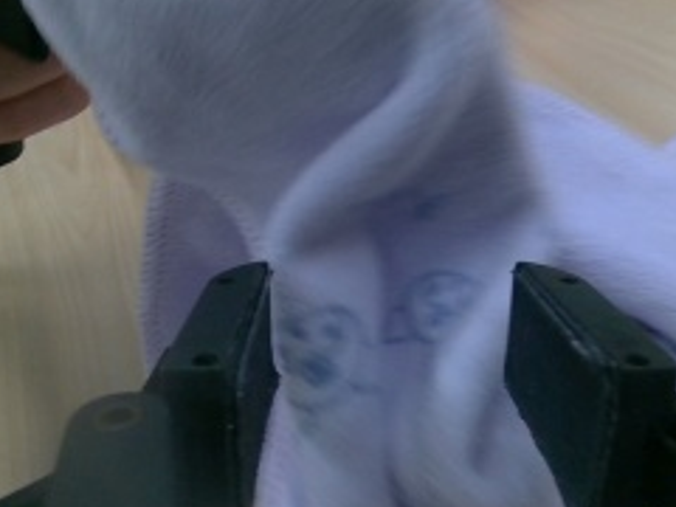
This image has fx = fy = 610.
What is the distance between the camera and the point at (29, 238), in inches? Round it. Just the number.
13
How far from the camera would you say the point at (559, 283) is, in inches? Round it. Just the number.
4
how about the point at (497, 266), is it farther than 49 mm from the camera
yes
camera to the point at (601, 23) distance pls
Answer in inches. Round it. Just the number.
13
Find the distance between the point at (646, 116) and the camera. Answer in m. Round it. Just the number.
0.28
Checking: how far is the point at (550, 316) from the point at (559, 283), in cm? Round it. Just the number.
1
